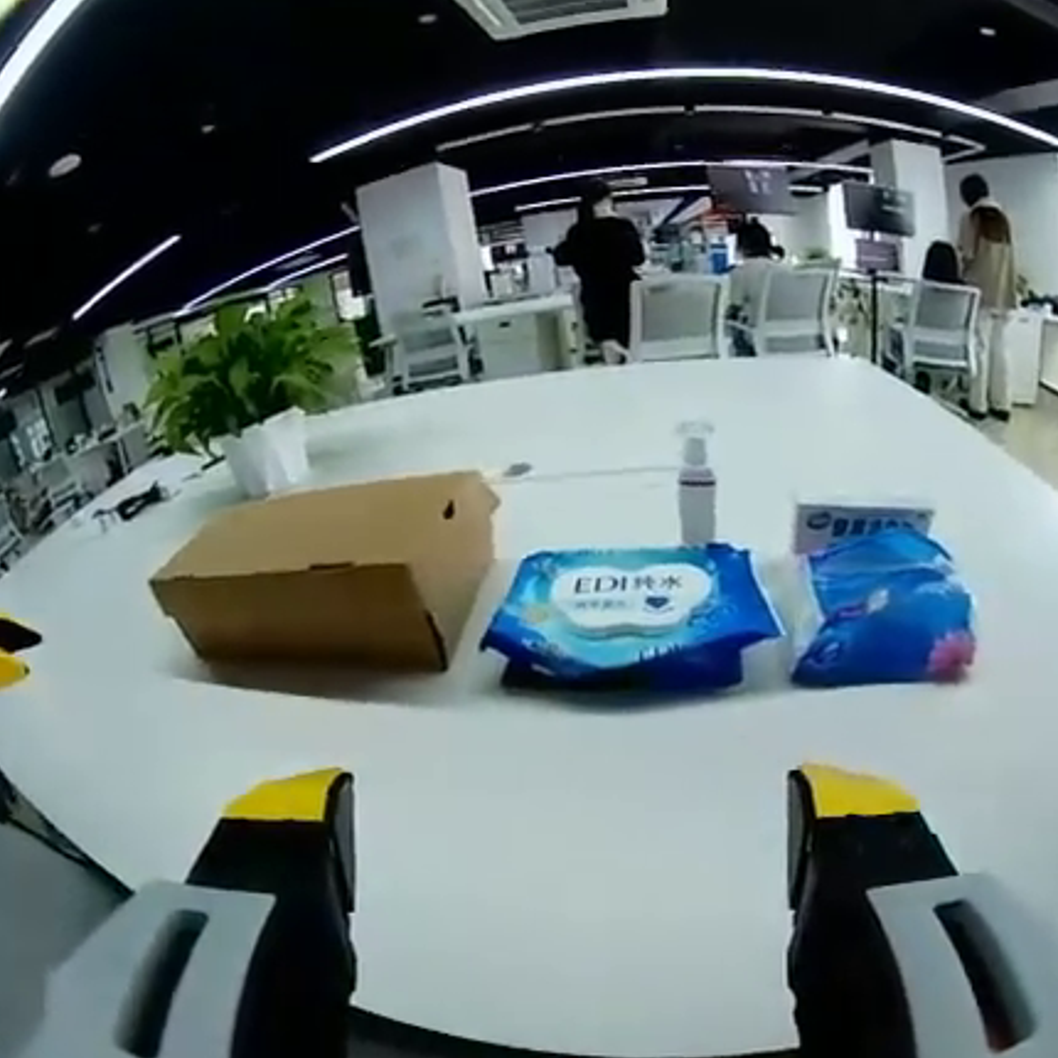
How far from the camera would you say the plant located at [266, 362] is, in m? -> 0.690m, roughly.
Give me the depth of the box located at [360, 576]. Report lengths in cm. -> Its depth is about 32.8cm.
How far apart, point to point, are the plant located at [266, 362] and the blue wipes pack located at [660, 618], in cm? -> About 73.7cm apart.
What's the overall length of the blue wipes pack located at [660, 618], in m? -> 0.183m, roughly.
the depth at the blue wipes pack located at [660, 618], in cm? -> Maybe 32.2cm.
